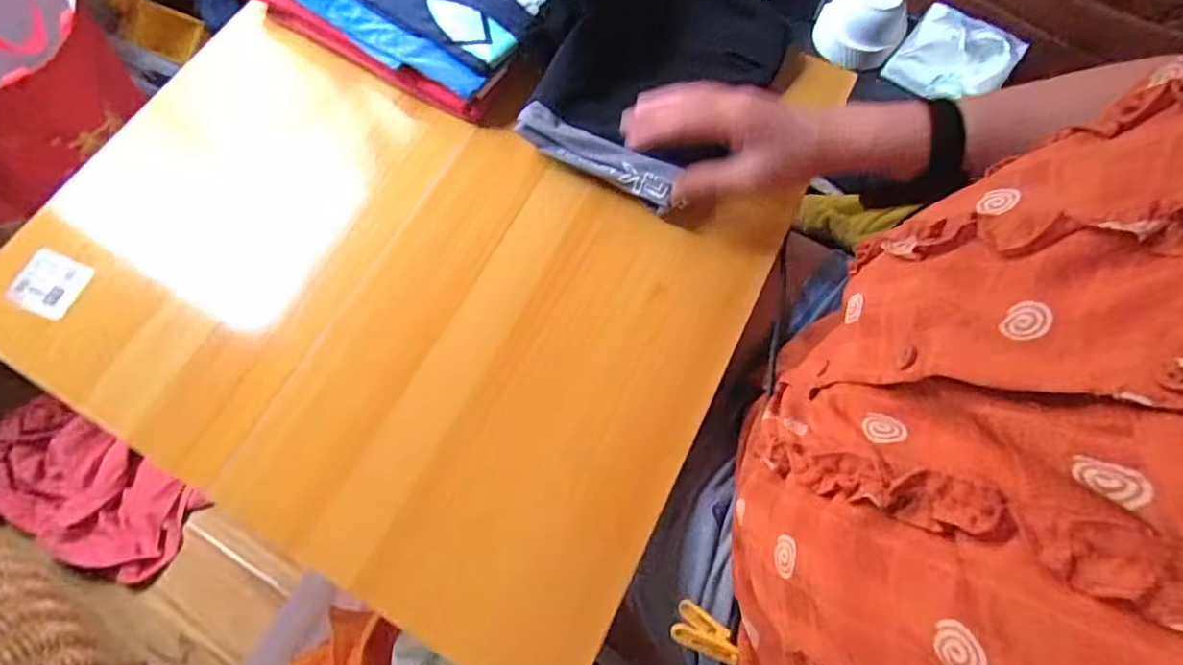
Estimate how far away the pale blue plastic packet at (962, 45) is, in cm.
79.6
